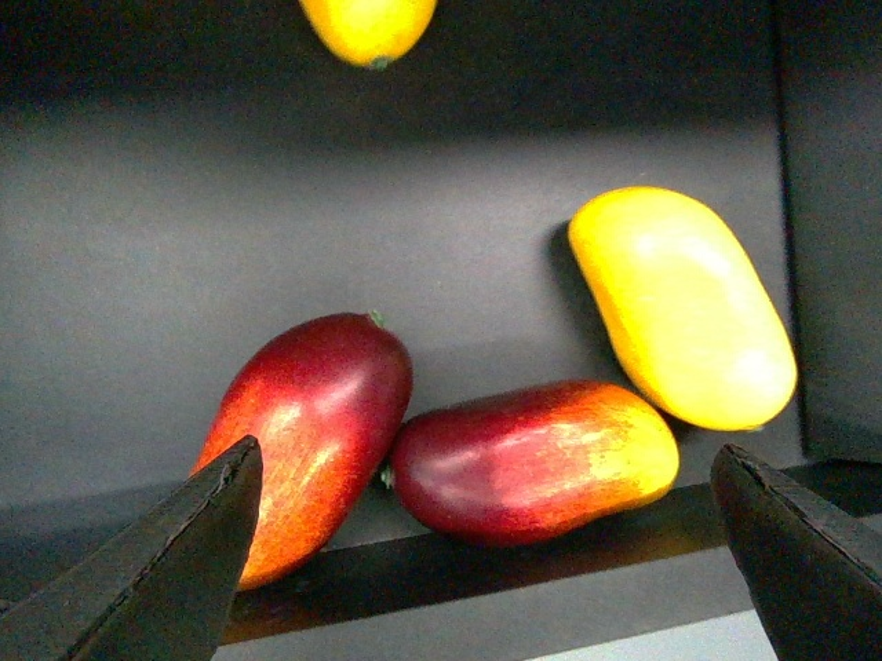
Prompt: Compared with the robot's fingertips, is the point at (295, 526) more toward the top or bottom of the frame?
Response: Bottom.

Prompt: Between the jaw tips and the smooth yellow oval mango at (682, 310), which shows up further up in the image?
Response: The smooth yellow oval mango at (682, 310).

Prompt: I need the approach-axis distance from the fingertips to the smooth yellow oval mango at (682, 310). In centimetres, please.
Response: 12.1 centimetres.

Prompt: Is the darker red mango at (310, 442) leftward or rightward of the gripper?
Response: Left.

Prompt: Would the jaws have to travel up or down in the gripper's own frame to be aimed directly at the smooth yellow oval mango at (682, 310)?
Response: Down.

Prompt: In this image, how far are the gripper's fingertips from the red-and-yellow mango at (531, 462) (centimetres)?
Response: 11.2 centimetres.

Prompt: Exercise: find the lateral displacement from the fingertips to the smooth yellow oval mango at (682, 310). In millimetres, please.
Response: 89 millimetres right.

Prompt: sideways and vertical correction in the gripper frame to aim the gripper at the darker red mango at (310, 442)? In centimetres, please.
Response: 5.4 centimetres left, 5.7 centimetres down.

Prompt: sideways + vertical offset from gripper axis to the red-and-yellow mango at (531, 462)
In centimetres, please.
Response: 2.5 centimetres right, 7.4 centimetres down.

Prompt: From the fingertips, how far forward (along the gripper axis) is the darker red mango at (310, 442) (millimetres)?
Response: 70 millimetres.

